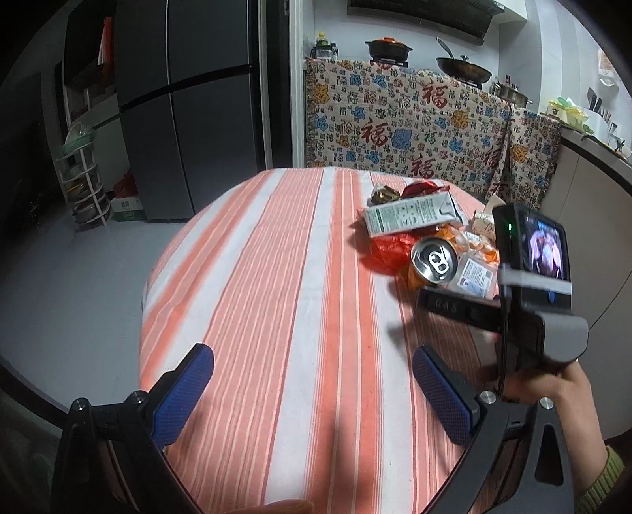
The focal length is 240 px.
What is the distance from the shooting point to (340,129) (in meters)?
0.89

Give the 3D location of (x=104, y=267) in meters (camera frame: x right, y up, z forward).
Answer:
(-1.251, 0.035, 1.062)

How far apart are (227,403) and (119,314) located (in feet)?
3.54

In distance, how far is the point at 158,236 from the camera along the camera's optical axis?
1.22 meters

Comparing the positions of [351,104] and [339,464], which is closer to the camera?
[339,464]

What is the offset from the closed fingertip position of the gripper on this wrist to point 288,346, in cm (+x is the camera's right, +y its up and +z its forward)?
(-2.0, -3.1, 8.1)

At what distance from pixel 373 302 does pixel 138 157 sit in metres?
1.42

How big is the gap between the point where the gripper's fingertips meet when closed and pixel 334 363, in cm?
8.4

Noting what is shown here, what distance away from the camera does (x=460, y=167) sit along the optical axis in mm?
897

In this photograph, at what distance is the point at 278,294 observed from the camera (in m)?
0.26

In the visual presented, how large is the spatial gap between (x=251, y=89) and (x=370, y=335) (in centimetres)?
100.8

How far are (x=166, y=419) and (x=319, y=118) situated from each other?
3.513ft

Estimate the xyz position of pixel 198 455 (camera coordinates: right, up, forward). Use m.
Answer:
(-0.088, -0.142, 0.134)

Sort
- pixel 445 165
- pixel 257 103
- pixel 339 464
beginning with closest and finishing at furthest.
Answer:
pixel 339 464
pixel 257 103
pixel 445 165

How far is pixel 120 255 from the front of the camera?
112.6 cm

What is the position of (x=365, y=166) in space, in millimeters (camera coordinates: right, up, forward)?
(244, 478, 993)

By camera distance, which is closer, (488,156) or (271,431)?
(271,431)

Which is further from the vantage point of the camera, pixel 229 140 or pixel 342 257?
pixel 229 140

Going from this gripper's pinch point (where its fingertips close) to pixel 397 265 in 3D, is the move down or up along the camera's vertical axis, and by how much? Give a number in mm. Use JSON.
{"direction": "up", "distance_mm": 43}

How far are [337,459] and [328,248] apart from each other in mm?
244

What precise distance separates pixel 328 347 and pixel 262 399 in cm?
7.5

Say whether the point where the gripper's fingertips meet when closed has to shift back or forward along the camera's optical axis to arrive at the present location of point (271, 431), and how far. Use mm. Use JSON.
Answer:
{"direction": "forward", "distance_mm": 25}

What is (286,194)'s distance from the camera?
0.42 m

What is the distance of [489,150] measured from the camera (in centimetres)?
80.1

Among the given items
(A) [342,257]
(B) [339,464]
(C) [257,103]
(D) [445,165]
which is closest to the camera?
(B) [339,464]

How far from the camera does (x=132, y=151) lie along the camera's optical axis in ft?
3.09

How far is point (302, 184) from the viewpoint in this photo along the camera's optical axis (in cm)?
45.9
